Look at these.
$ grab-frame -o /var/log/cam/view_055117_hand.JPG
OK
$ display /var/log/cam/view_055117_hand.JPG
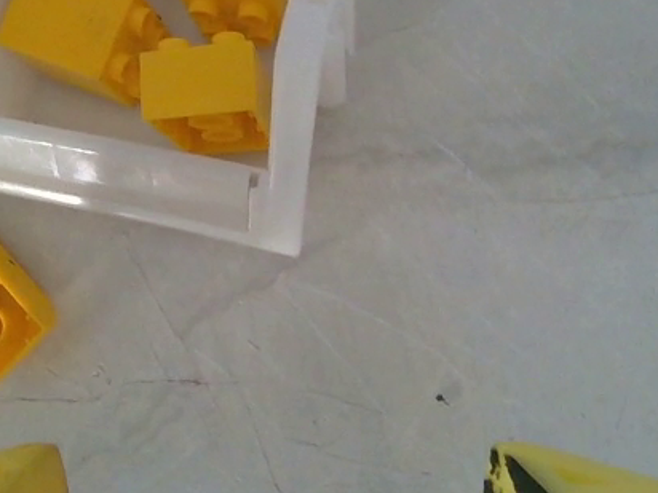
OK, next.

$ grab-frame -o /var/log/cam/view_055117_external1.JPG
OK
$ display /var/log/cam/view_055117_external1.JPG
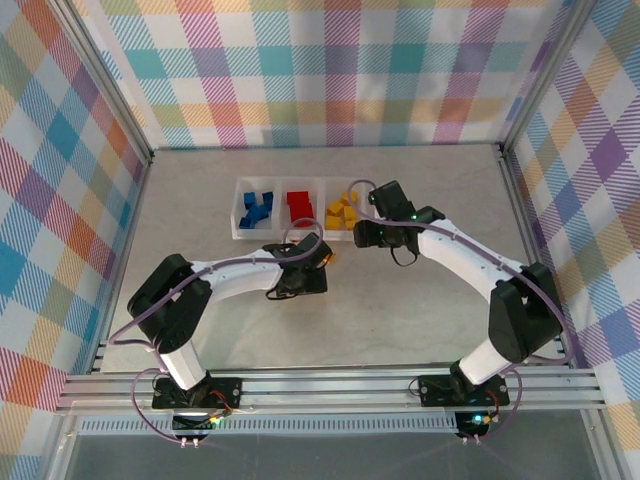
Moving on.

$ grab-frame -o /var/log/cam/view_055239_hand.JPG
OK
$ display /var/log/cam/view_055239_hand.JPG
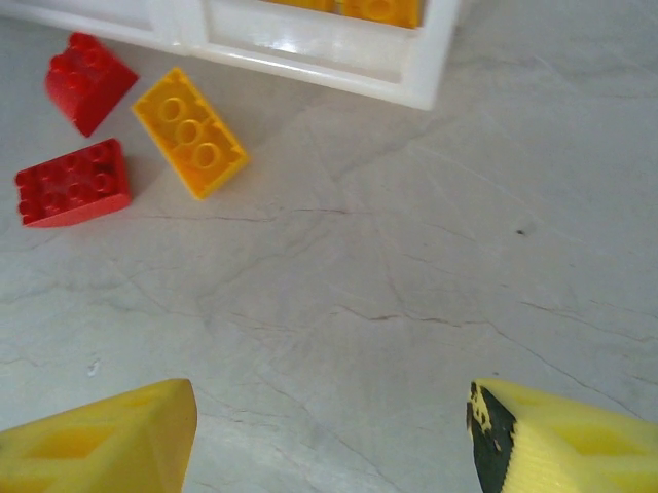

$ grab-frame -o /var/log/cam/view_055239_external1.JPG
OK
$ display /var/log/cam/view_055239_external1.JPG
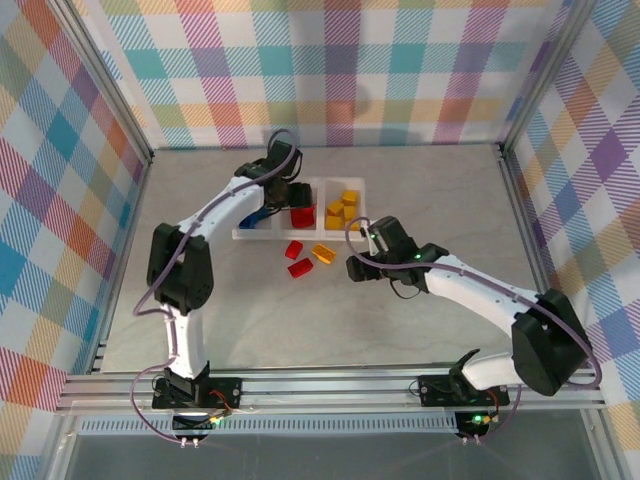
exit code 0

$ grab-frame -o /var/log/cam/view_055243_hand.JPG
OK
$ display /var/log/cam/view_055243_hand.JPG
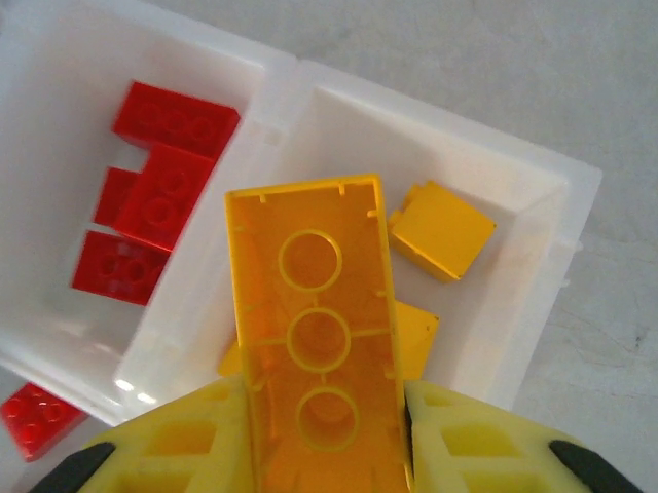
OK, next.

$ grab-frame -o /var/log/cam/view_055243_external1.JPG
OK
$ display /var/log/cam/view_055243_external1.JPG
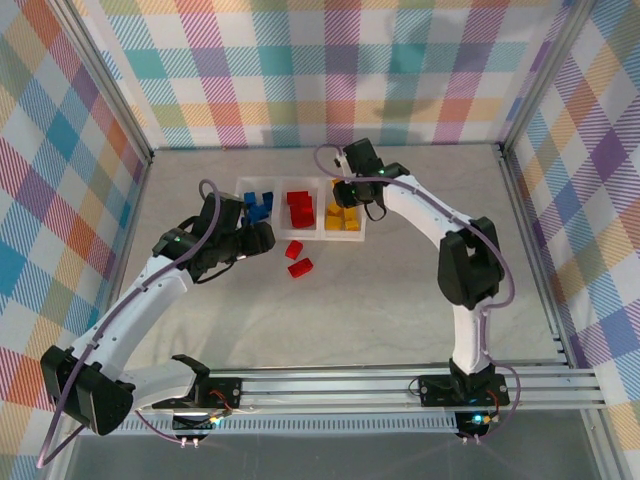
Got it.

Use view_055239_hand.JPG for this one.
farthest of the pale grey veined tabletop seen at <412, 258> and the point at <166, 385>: pale grey veined tabletop seen at <412, 258>
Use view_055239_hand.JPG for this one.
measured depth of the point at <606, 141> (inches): 6.8
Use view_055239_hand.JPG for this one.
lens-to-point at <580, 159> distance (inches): 6.9
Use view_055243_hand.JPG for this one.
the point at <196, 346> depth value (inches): 5.9
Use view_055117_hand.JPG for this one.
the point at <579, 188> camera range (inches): 8.3
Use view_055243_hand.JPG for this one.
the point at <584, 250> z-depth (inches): 8.4
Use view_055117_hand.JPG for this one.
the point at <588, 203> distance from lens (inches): 8.2
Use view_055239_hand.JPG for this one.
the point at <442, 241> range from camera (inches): 7.3
